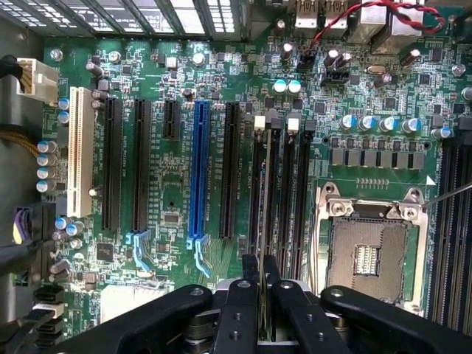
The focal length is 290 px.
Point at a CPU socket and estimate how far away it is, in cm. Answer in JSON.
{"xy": [369, 254], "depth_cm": 19.5}
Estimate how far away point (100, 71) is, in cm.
19.7
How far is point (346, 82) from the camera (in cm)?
19.1
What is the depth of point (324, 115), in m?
0.193
